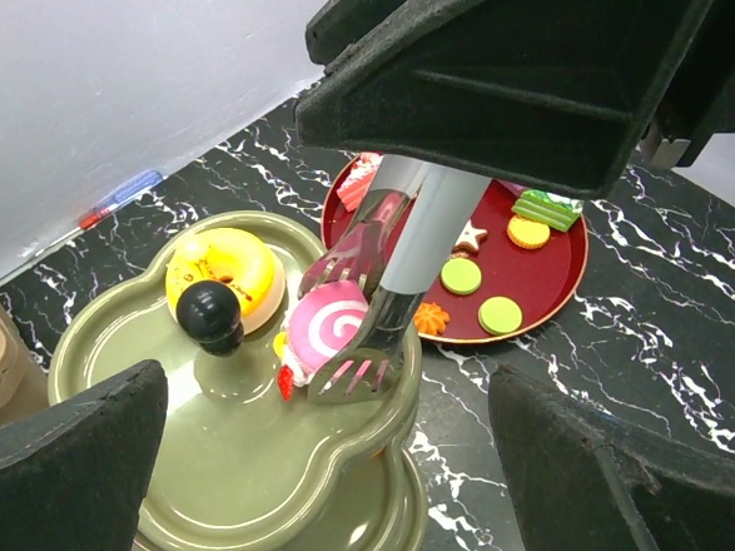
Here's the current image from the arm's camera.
Q: Which side edge of the image is the black knob not nearer to than the pink swirl pastry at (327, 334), left or right?
A: Right.
Q: From the camera's view, which way should the gripper move to reach the black knob: right or left?
A: Left.
